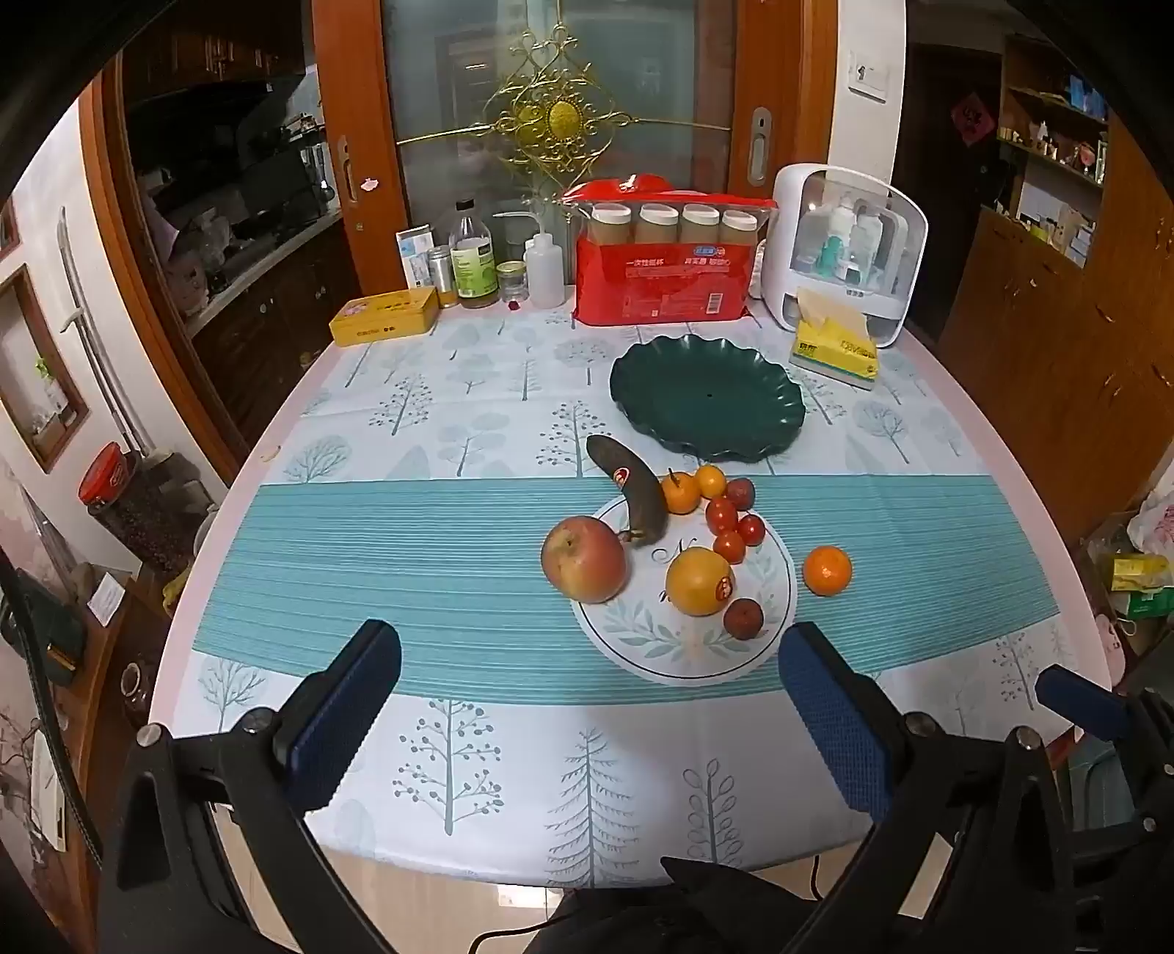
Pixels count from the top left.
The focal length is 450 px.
With pixel columns counted from the left edge, is the yellow tissue pack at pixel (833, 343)'s column minus the centre column negative or positive?
positive
If the camera rolled a half turn around its lens axis, which side of the image would the yellow tissue pack be on, left or right?
left
For a person standing where the camera is and facing the same way, which hand, right or left, is nearer to the yellow box at pixel (393, 312)?
left
